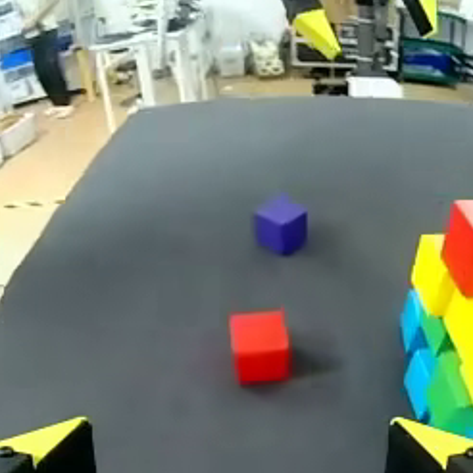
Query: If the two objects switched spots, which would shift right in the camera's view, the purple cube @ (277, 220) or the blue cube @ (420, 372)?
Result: The purple cube.
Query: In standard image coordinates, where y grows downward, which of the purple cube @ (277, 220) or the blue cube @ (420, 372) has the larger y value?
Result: The blue cube.
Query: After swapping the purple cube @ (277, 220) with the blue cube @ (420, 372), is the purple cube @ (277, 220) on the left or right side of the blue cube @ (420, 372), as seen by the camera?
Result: Right.
